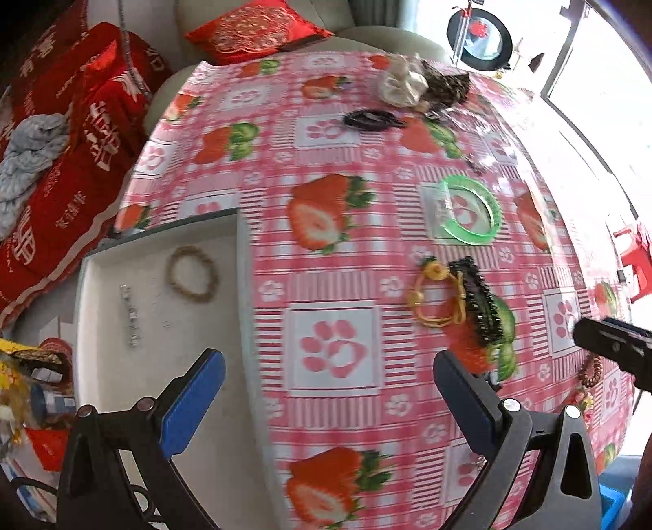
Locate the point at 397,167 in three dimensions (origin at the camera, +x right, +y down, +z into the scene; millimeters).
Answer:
(73, -119, 242)

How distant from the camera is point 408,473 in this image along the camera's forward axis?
0.490 feet

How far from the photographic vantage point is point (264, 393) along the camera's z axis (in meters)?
0.175

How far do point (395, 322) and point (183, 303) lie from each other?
0.591 feet

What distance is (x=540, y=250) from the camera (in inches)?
8.14

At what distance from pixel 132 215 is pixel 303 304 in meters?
0.255

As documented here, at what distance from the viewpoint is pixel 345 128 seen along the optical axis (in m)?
0.265

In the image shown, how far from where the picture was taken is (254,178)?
0.242 meters

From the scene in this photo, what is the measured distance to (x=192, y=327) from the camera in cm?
18.7

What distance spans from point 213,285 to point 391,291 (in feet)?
0.489

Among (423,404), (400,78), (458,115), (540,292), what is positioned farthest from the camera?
(458,115)

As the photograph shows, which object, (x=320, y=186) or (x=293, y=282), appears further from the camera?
(x=320, y=186)

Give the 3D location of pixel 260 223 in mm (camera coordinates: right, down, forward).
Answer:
(-64, -51, 224)

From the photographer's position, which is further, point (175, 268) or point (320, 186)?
point (320, 186)

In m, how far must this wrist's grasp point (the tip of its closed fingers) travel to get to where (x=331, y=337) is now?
0.058

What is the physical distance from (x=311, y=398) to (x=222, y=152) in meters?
0.285

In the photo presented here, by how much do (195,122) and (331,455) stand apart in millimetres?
451

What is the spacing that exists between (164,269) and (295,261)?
5.12 inches

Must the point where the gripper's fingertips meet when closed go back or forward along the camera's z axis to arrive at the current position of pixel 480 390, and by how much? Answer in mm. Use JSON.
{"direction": "back", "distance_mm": 59}

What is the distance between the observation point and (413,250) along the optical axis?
0.690 ft

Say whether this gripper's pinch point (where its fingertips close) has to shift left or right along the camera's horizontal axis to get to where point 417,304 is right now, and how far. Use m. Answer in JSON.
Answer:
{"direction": "right", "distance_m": 0.072}

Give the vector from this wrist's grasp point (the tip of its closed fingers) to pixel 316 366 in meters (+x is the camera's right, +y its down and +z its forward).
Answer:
(-0.009, 0.031, 0.051)

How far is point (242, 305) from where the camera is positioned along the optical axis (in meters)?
0.163

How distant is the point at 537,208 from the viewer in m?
0.225

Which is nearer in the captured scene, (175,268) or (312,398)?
(312,398)

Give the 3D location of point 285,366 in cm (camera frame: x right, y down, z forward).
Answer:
(-3.3, 6.7, 18.2)

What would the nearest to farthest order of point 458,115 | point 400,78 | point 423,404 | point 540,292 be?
point 423,404
point 540,292
point 400,78
point 458,115
